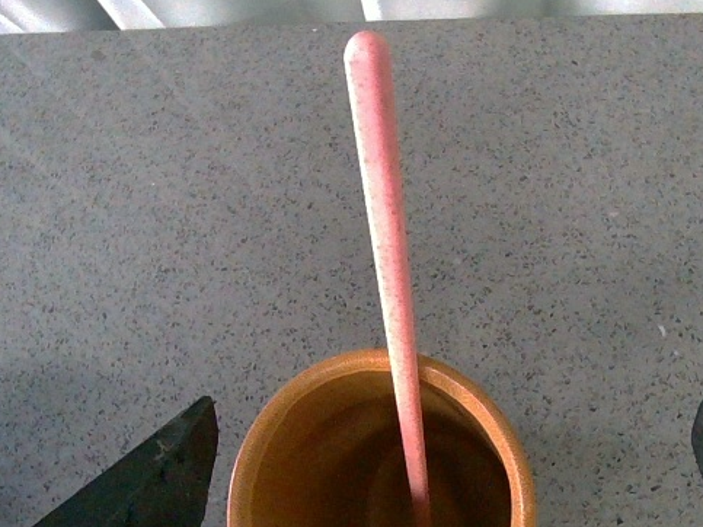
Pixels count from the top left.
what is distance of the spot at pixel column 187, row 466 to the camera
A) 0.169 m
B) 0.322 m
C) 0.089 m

C

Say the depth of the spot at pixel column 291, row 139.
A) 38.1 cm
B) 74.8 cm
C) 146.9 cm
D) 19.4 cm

A

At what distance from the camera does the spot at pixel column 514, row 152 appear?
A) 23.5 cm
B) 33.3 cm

B

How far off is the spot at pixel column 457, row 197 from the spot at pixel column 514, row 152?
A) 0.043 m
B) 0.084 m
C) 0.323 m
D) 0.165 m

A

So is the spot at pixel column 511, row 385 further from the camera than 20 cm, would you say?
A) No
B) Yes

B

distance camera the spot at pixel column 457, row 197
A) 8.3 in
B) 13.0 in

B

